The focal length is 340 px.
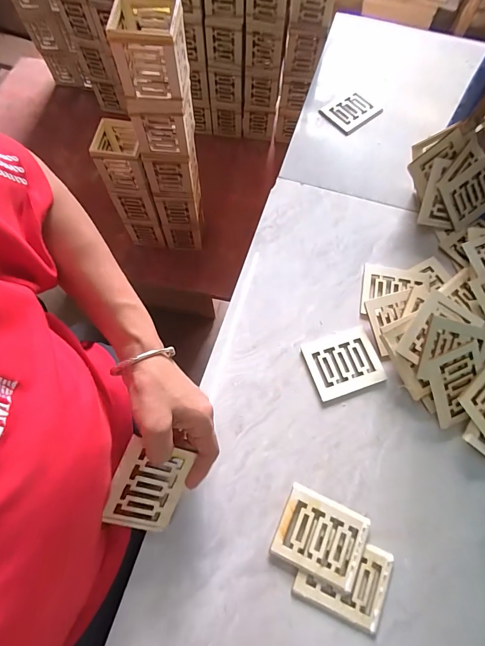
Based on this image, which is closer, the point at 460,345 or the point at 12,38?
the point at 460,345

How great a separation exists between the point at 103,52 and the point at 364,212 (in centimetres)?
63.6

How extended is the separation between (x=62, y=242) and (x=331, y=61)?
531 millimetres

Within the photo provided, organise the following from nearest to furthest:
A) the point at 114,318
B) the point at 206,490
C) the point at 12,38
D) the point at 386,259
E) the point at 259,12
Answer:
the point at 114,318 → the point at 206,490 → the point at 386,259 → the point at 259,12 → the point at 12,38

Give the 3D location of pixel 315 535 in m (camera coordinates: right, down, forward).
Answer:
(0.071, 0.207, 0.338)

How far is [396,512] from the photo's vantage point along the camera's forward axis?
35.0 cm

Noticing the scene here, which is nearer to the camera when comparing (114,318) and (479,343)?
(114,318)

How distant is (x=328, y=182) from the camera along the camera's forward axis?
491mm

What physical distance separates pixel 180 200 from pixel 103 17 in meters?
0.385

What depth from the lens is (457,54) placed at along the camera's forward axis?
1.749 feet

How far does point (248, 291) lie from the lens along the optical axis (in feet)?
1.422

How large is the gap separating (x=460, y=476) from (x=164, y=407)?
0.316 meters

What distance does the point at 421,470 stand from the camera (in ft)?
1.191

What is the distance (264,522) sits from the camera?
0.346 metres

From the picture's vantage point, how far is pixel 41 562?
7.82 inches

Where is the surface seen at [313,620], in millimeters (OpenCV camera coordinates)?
(65, 272, 320)

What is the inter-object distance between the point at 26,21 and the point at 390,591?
3.896ft

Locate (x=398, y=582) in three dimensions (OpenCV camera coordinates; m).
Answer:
(0.149, 0.247, 0.331)

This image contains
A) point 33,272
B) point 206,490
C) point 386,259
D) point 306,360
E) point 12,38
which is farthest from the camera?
point 12,38

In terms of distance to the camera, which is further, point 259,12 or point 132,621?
point 259,12

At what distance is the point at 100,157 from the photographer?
1.666 feet

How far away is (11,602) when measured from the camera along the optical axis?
0.614 feet

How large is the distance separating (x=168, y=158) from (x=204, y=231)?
0.769ft
